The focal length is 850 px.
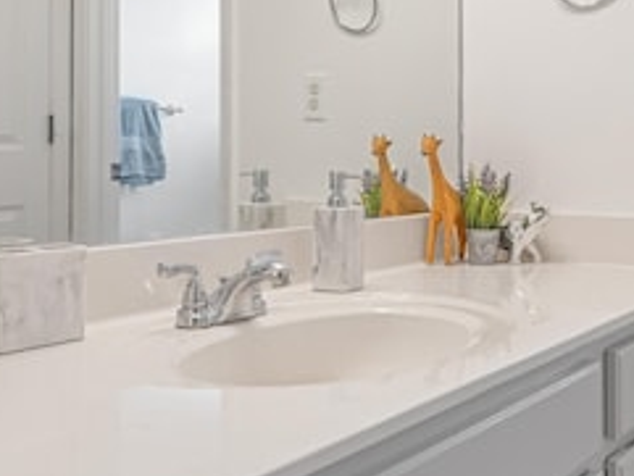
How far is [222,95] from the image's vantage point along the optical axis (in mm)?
1413

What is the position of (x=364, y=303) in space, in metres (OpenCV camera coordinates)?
(0.08, 0.10, 1.33)

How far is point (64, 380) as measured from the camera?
88cm

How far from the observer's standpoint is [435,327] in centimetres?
124

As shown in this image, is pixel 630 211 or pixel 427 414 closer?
pixel 427 414

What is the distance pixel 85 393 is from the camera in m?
0.83

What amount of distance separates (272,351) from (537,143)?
826 mm

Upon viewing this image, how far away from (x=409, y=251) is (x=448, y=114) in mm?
331

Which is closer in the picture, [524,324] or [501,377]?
[501,377]

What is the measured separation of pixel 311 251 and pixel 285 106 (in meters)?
0.27

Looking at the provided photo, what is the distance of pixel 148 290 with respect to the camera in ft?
4.03

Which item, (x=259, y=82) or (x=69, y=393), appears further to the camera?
(x=259, y=82)

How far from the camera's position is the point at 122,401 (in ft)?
2.62

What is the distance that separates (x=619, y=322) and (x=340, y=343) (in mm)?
398

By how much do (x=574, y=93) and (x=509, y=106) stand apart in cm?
16

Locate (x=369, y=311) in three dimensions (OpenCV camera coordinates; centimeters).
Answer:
(8, 11, 129)

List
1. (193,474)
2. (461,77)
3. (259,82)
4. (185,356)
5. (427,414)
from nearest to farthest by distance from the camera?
(193,474) → (427,414) → (185,356) → (259,82) → (461,77)

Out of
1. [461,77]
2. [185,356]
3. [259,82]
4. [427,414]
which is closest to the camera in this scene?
[427,414]

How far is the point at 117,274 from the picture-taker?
1190 millimetres

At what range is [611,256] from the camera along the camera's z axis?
1.60m

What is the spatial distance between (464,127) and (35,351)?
112 cm

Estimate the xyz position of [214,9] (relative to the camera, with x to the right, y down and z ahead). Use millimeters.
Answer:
(-163, -373, 1394)

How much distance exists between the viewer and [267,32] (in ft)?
4.88
